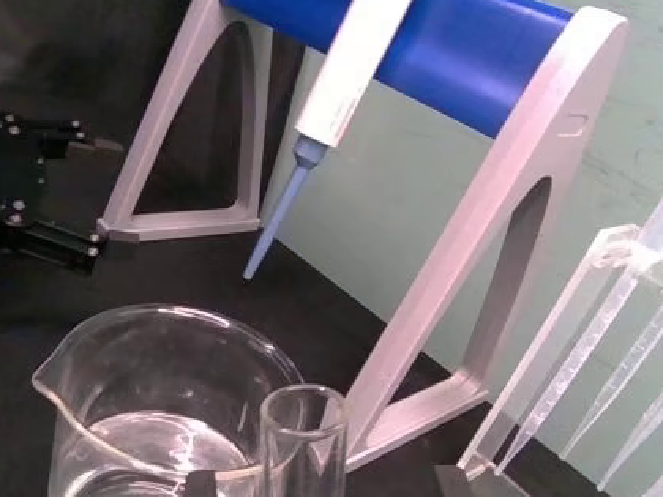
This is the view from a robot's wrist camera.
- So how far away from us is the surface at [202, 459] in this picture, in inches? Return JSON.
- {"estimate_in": 10.0}
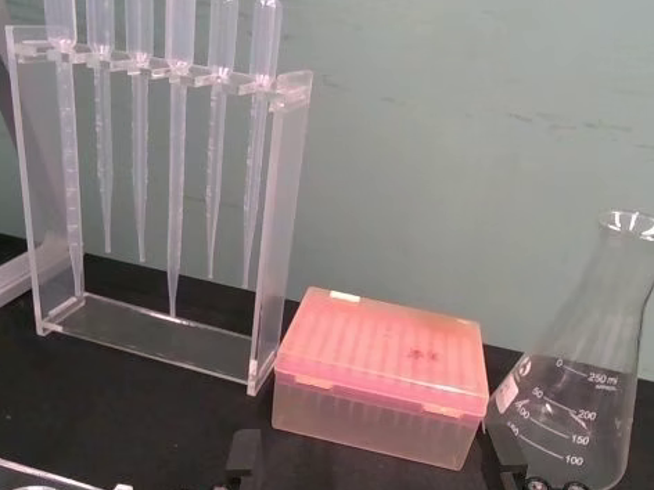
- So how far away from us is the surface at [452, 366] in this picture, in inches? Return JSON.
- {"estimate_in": 12.1}
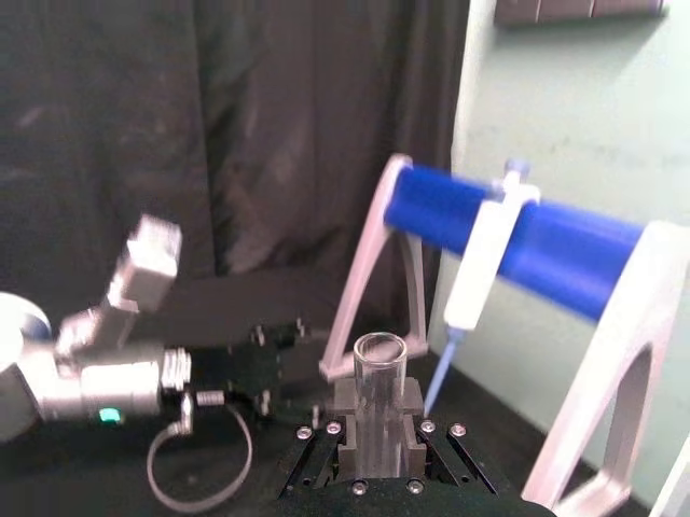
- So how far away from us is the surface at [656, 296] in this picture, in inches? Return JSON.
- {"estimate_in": 10.4}
